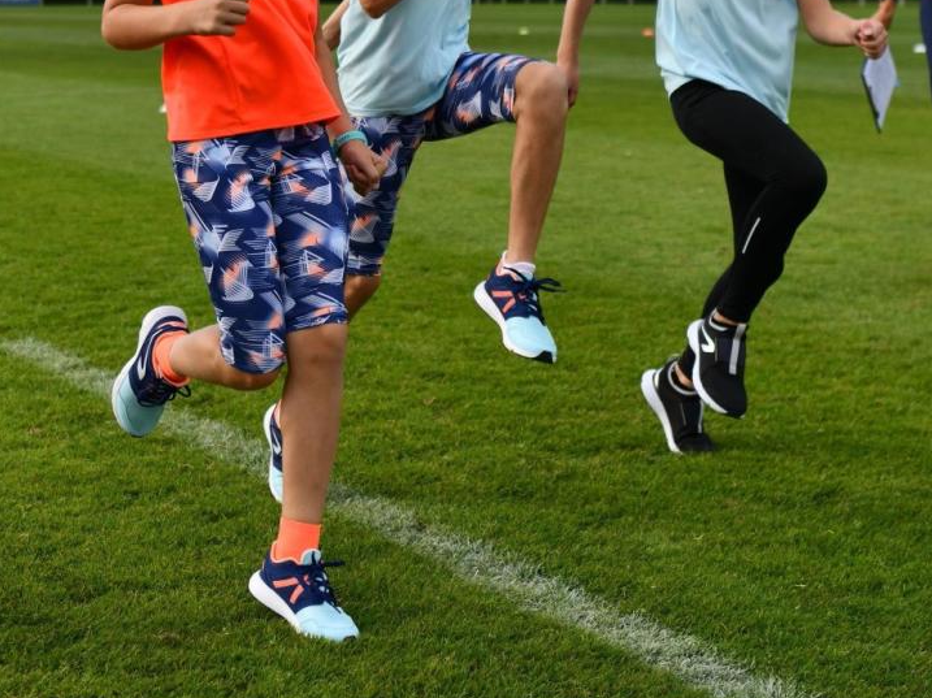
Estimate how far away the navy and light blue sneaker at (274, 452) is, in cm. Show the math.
Edges: (271, 403), (279, 503)
Real size across the view ≈ 25.0 cm
Size in the image = sqrt((279 - 271)^2 + (503 - 403)^2) = 100 px
Focal length ≈ 1770 px
Depth = focal length * real size / size in the image = 1770 * 25.0 / 100 = 442.5 cm
